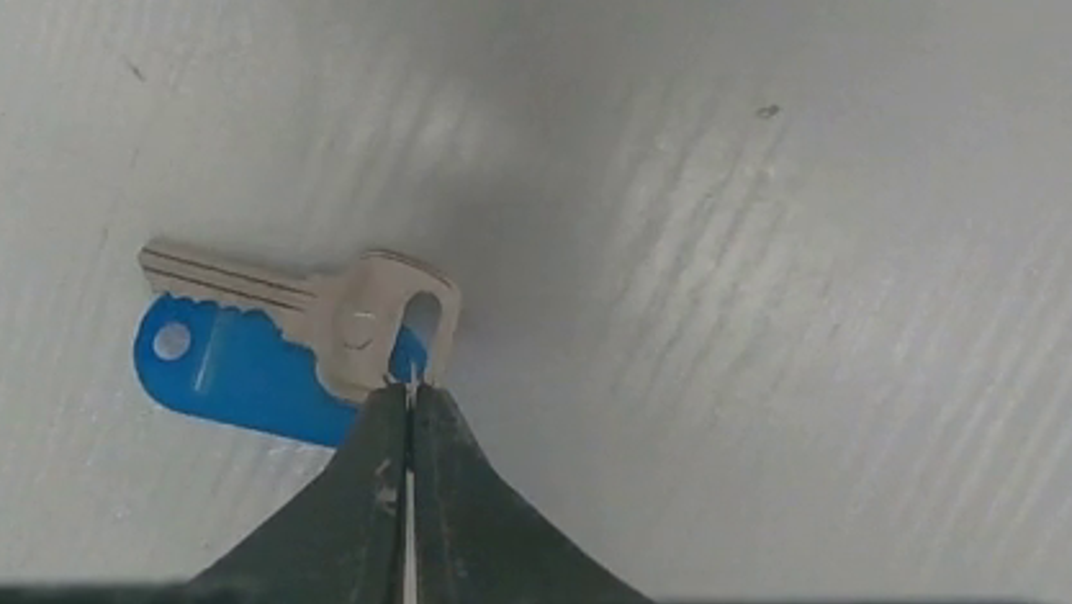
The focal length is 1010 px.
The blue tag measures 19 mm across.
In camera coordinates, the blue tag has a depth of 162 mm.
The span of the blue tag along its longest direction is 32 mm.
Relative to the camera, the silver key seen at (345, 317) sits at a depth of 159 mm.
